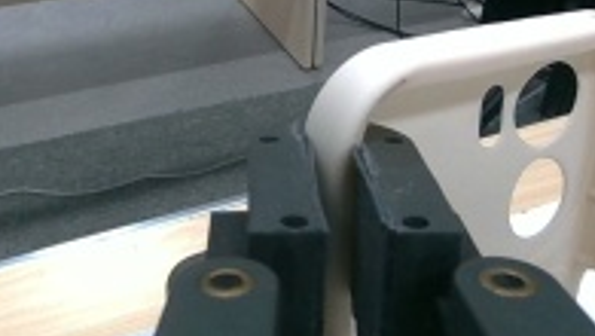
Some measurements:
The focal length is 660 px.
- If I'm looking through this camera, how far away is the phone case at x=477, y=160, in cm?
= 13
- How far from the phone case at x=477, y=160 is the spot at pixel x=401, y=178, in cm?
= 5
- how much deeper in the frame is the spot at pixel x=260, y=35 than the spot at pixel x=401, y=178
Use cm.
= 199
- How far is the spot at pixel x=7, y=282 from where the picture was taken, in cm?
= 41
- How far does the spot at pixel x=288, y=47 lie from the point of view of this shot, in cm?
= 196
- Which one is farther, camera-wise: the spot at pixel x=90, y=197 or the spot at pixel x=25, y=96?
= spot at pixel x=25, y=96
